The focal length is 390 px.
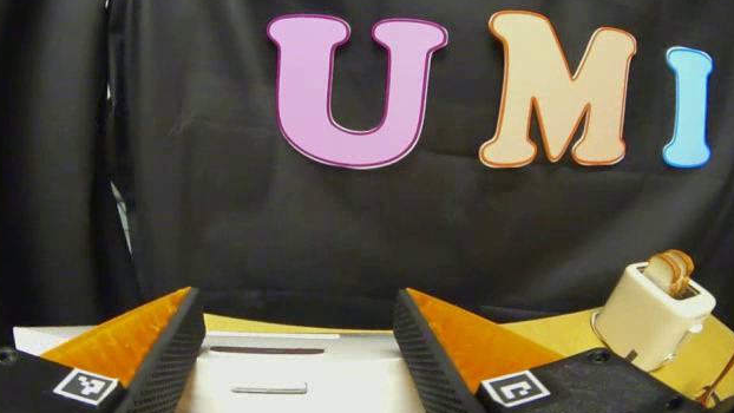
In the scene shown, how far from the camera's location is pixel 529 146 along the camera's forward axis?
615 millimetres

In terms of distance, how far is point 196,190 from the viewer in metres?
0.619

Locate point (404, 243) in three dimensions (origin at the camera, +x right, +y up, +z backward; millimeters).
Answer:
(69, -79, -696)

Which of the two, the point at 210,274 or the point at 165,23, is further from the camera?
the point at 210,274

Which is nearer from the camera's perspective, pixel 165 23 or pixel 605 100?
pixel 165 23

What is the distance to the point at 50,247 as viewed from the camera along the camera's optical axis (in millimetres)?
457

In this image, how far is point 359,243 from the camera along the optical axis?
0.694 m

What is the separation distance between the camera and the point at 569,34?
1.796ft

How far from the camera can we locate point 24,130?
1.213 feet

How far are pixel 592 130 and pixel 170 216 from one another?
31.59 inches

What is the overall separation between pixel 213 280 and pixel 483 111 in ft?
2.012

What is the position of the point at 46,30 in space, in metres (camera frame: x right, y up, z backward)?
(-0.473, 0.273, -0.347)

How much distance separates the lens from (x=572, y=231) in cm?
69.6

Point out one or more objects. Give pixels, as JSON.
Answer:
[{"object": "chopstick holder", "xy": [653, 310]}]

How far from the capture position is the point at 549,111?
0.590m

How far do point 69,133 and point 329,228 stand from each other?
1.596 ft

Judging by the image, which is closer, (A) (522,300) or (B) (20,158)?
(B) (20,158)

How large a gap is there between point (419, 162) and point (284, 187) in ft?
0.784
